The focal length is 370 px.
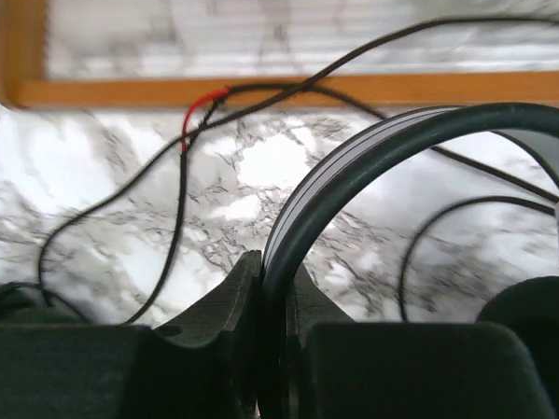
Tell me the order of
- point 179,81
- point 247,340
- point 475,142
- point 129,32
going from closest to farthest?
point 247,340 → point 475,142 → point 179,81 → point 129,32

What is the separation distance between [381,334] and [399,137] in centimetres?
7.5

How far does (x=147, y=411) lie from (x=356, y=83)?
23.4cm

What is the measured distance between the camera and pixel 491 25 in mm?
234

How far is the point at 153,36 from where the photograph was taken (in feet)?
0.978

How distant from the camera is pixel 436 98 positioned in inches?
8.89

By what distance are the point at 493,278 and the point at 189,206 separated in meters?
0.223

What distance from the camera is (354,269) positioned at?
0.258 m

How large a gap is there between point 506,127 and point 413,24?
0.183m

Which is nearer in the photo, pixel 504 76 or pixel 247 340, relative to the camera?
pixel 247 340

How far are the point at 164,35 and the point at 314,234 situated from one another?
0.264 meters

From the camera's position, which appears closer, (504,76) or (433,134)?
(433,134)

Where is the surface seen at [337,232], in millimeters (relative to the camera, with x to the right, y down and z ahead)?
(41, 17, 261)

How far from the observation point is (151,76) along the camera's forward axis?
298mm

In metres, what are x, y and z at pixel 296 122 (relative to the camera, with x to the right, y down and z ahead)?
(0.012, -0.064, 0.270)

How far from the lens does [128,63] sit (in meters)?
0.303

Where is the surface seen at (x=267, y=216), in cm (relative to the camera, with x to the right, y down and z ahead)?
(-0.9, 0.6, 27.4)

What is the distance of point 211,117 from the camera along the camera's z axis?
28.4cm

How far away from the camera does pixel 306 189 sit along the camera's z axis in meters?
0.117

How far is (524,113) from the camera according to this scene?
9.7cm

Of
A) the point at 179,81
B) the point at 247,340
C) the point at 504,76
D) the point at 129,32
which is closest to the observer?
the point at 247,340

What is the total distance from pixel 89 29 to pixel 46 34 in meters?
0.040

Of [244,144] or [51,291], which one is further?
[51,291]
